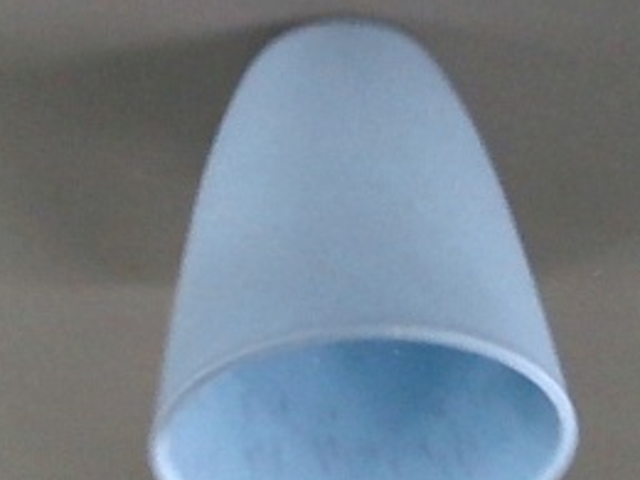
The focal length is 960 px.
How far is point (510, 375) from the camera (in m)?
0.20
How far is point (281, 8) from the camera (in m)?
0.23
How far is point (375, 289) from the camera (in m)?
0.16
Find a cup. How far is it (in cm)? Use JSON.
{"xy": [355, 326], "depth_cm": 15.8}
